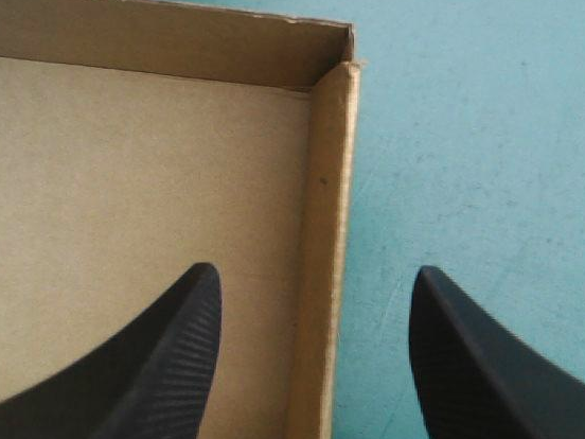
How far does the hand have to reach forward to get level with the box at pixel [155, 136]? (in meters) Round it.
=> 0.14 m
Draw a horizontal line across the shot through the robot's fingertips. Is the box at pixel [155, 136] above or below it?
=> Above
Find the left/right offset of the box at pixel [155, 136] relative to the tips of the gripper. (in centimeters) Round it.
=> Left: 8 cm
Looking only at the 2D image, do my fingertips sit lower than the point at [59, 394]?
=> No
